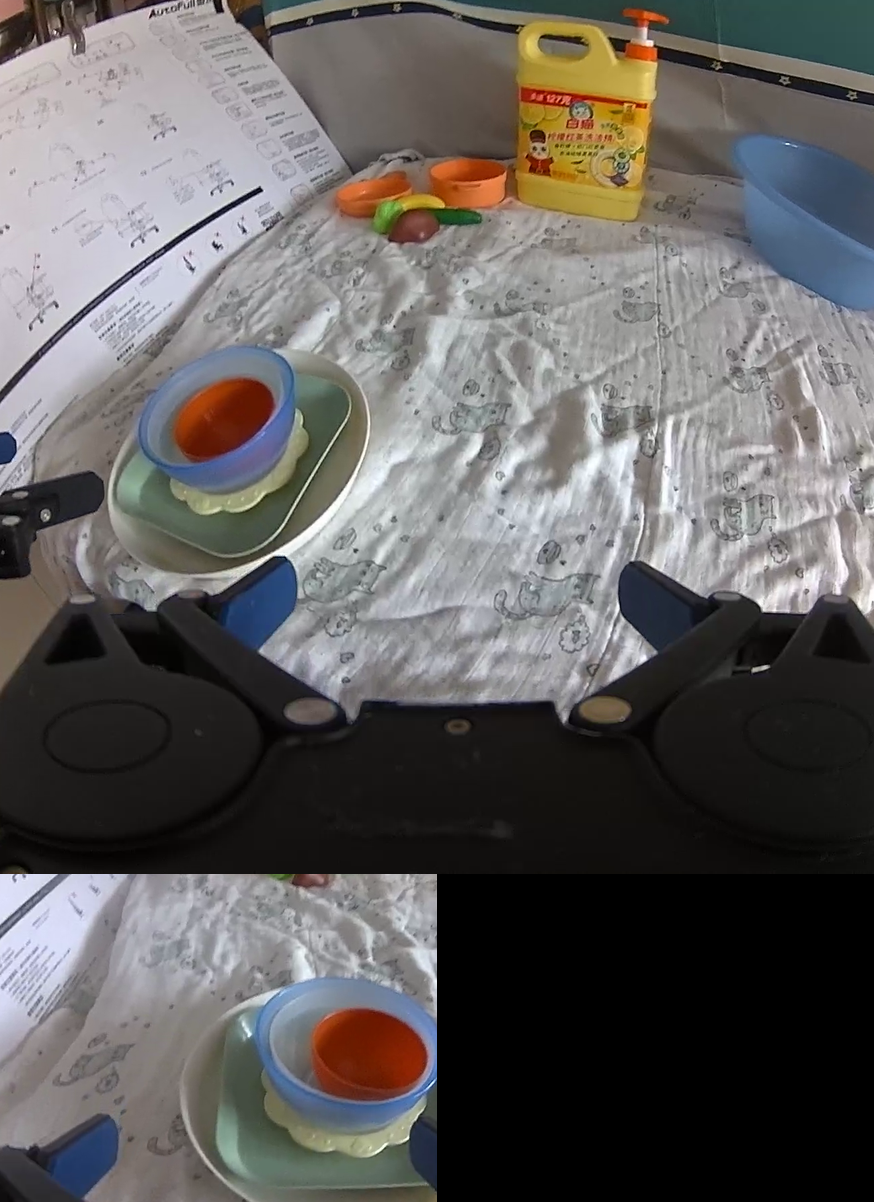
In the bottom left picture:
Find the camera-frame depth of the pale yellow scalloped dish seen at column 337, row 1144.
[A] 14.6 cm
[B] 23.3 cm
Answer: B
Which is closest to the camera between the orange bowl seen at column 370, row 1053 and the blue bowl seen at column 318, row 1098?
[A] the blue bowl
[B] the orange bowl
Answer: A
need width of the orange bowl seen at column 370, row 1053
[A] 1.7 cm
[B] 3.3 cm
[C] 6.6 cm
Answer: C
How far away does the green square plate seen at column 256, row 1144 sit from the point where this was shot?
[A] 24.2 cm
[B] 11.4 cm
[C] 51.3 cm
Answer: A
